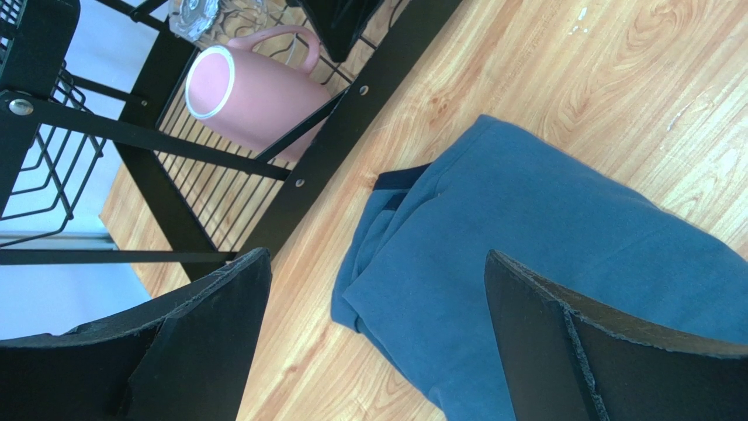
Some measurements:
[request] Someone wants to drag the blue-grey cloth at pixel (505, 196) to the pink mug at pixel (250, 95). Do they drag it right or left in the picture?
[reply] Left.
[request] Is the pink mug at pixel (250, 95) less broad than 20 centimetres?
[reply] Yes.
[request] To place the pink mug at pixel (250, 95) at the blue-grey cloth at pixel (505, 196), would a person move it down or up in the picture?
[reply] Down.
